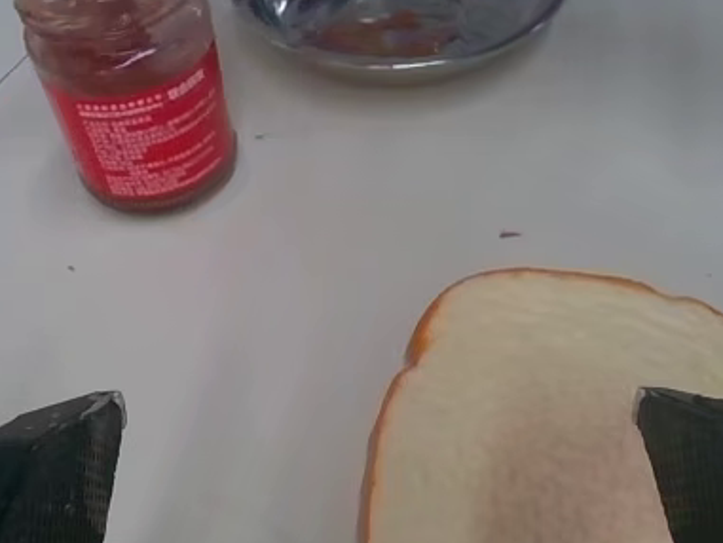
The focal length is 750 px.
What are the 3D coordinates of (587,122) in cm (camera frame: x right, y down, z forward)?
(8.2, -5.4, 28.4)

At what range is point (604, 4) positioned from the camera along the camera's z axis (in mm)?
336

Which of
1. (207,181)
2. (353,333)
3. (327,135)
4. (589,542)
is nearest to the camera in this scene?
(589,542)

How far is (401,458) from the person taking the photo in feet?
0.594

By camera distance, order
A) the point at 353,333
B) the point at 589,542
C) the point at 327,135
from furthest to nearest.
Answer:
the point at 327,135 > the point at 353,333 > the point at 589,542

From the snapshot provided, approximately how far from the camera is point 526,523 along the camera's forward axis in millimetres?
169

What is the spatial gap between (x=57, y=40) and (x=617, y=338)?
0.175 meters

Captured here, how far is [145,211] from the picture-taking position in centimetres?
25.9

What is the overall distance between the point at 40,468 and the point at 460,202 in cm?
20.3

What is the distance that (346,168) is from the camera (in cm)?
27.2

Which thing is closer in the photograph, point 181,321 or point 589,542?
point 589,542

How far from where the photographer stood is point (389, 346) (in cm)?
21.8

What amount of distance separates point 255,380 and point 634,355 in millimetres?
103

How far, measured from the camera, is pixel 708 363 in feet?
0.649

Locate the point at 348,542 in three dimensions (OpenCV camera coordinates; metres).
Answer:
(-0.003, 0.066, 0.178)

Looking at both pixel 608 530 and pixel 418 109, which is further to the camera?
pixel 418 109

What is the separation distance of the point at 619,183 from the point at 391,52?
0.112 m

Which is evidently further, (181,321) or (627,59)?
(627,59)

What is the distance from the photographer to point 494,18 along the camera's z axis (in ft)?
1.075

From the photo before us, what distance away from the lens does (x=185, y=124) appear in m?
0.234

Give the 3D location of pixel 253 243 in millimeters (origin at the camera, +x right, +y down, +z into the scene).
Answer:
(-36, -9, 248)

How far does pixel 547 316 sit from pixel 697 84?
0.142 metres

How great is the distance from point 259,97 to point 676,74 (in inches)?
6.35
